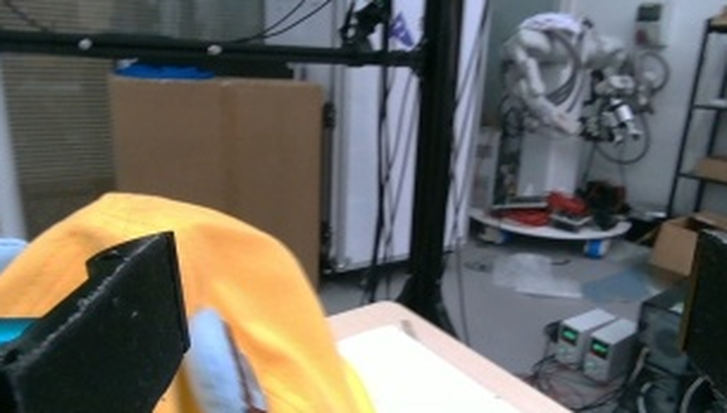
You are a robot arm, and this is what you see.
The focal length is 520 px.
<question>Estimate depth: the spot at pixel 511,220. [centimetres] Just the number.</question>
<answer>295.8</answer>
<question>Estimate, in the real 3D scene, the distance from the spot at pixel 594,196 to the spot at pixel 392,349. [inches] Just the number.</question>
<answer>112.2</answer>
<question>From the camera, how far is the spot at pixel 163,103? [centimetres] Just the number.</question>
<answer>166.8</answer>
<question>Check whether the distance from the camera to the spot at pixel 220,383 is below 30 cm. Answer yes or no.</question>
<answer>Yes</answer>
